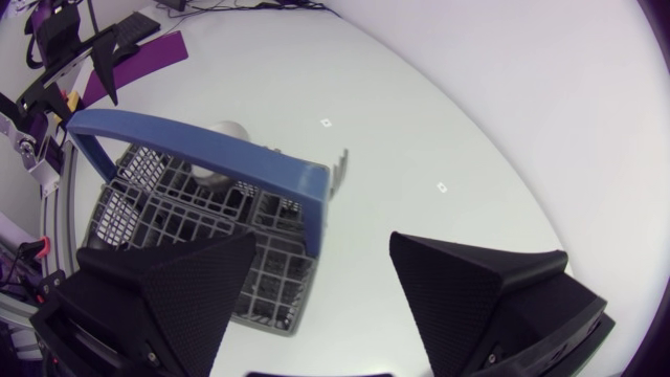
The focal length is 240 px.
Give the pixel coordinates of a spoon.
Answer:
(231, 132)

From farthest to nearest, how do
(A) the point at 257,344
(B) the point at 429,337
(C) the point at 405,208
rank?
1. (C) the point at 405,208
2. (A) the point at 257,344
3. (B) the point at 429,337

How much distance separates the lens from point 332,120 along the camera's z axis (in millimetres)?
425

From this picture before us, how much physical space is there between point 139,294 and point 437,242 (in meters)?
0.089

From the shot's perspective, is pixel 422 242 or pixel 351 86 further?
pixel 351 86

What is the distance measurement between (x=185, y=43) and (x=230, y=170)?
68.9 centimetres

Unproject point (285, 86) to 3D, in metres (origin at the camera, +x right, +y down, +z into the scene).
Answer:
(-0.083, -0.185, 0.462)

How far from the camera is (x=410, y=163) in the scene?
1.313 ft

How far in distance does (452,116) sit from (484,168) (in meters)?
0.153

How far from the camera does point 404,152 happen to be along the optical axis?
1.354ft

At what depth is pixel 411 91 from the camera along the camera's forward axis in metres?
0.530

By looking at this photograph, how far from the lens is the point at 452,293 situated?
0.056 m

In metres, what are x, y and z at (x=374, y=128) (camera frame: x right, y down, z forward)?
(0.091, -0.090, 0.433)

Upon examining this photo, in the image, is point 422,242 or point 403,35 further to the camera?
point 403,35

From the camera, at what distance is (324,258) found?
29.1 cm

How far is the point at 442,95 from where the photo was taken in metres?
0.553

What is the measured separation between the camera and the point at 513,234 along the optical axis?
0.356m

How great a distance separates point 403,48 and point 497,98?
32.1 centimetres
